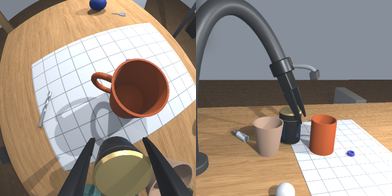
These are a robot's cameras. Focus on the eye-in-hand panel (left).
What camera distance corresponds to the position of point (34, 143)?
0.21 meters

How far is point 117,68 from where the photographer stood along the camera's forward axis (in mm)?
121

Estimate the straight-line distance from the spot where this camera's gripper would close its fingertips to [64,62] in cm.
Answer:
22.9

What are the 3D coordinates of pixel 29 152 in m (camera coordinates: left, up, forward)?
(0.192, -0.147, 0.208)

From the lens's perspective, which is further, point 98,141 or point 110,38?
point 110,38

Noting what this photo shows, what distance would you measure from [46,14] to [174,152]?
2.353ft

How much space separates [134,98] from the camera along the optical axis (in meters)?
0.21

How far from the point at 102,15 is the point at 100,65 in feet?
0.76

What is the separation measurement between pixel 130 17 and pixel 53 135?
0.45 metres

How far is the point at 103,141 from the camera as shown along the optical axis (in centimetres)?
20.1

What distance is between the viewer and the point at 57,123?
0.22 m

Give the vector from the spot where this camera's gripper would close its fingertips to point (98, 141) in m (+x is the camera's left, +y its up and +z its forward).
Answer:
(0.027, -0.035, 0.076)

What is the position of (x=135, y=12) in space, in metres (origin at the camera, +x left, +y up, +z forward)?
(-0.141, 0.350, 0.288)

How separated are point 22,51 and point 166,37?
1.732 feet

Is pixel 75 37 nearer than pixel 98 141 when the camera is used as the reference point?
No

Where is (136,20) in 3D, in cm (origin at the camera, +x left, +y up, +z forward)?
(-13.0, 28.3, 27.4)

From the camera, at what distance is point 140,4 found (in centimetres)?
109.6

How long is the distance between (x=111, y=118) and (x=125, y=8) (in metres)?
0.43

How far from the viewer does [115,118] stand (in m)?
0.21

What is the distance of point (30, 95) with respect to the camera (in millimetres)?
241

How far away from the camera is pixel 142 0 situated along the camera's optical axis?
3.340ft

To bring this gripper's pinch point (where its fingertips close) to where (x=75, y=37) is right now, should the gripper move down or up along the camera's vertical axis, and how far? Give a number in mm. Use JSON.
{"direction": "up", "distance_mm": 240}

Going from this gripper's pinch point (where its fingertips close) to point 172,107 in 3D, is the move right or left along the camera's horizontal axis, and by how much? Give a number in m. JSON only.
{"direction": "right", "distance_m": 0.155}

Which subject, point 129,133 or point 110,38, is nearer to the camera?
point 129,133

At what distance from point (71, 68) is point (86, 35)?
0.399 feet
